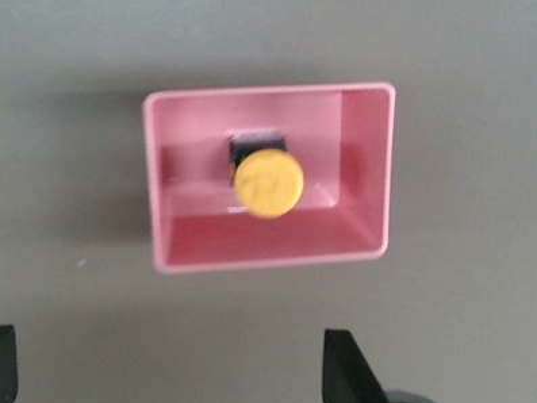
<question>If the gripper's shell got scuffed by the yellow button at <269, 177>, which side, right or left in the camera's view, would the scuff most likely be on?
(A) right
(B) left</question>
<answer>A</answer>
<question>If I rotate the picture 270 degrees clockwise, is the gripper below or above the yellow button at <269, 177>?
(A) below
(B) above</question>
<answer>A</answer>
